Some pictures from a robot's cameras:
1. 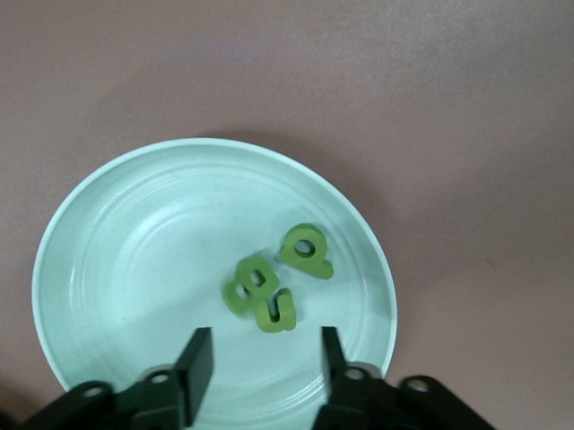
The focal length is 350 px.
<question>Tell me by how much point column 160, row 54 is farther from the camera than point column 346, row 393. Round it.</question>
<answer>I'd say 8 cm.</answer>
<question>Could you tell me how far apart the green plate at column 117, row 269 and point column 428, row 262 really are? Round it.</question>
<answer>Around 19 cm.</answer>
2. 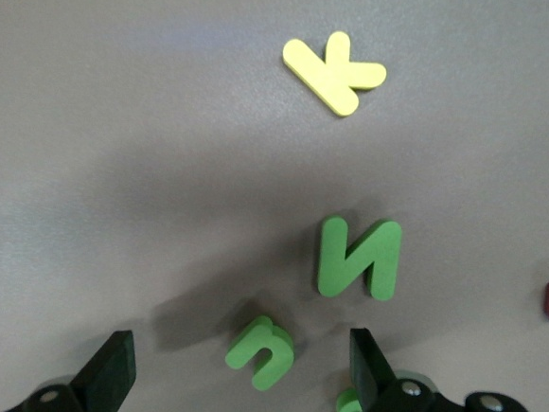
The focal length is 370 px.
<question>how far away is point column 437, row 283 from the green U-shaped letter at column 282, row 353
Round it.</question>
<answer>About 7 cm.</answer>
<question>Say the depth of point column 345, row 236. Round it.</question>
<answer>It's 14 cm away.</answer>
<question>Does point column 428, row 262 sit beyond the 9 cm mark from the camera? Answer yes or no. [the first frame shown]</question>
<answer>yes</answer>
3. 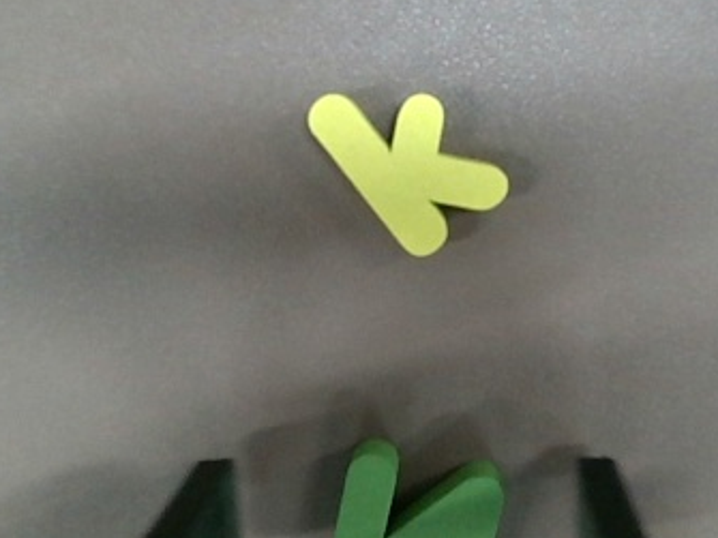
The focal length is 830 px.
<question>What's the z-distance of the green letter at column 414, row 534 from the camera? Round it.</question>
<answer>16 cm or so.</answer>
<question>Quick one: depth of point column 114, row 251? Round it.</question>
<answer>That's 16 cm.</answer>
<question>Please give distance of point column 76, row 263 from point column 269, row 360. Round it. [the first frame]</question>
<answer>approx 13 cm</answer>
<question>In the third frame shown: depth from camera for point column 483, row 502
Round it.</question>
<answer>About 16 cm from the camera.</answer>
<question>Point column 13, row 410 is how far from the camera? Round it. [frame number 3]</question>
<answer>Approximately 17 cm.</answer>
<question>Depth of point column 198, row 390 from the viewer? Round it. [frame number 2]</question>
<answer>Maybe 16 cm.</answer>
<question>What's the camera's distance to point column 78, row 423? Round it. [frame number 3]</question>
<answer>I'd estimate 17 cm.</answer>
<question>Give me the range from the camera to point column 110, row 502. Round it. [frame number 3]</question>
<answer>17 cm, roughly.</answer>
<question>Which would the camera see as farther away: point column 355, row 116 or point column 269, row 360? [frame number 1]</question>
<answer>That would be point column 269, row 360.</answer>
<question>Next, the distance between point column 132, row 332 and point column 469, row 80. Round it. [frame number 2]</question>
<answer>They're about 17 cm apart.</answer>
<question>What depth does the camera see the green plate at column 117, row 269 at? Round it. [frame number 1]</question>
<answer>Roughly 21 cm from the viewpoint.</answer>
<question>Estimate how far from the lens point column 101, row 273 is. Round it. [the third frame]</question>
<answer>It's 16 cm away.</answer>
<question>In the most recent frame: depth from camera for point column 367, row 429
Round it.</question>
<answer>I'd estimate 16 cm.</answer>
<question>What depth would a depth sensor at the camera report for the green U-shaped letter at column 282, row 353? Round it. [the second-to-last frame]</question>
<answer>Roughly 15 cm.</answer>
